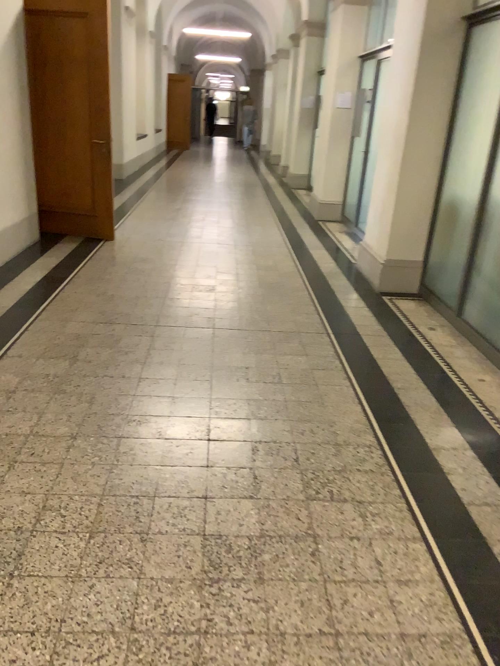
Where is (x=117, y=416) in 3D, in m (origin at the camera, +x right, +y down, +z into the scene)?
(-0.65, 0.41, 2.69)

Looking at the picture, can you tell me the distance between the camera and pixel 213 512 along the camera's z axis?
210 cm

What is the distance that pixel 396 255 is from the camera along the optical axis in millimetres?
4863

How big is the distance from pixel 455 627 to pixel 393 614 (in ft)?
0.61

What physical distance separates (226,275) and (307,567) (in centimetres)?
338

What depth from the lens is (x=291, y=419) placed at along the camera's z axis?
278 cm

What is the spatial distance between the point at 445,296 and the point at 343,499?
2.64 meters

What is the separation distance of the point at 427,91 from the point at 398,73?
1.16 feet

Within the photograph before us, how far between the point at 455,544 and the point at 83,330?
8.45 feet

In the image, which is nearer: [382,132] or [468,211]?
[468,211]

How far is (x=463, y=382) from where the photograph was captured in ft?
10.8

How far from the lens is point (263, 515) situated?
2107 millimetres

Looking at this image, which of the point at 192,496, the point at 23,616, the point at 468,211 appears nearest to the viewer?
the point at 23,616

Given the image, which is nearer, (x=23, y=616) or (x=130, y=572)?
(x=23, y=616)

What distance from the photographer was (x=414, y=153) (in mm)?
4555

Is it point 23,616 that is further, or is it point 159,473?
point 159,473

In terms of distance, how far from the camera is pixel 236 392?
2.99 metres

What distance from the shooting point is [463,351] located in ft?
12.2

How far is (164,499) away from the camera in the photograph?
7.05 feet

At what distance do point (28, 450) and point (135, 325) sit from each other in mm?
1509

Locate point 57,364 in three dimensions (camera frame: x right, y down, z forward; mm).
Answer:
(-1108, 190, 3166)

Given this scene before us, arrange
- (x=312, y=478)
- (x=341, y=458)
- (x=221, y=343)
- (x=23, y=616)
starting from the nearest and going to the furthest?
(x=23, y=616) < (x=312, y=478) < (x=341, y=458) < (x=221, y=343)

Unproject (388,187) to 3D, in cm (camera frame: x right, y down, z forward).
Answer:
(118, -124, 477)
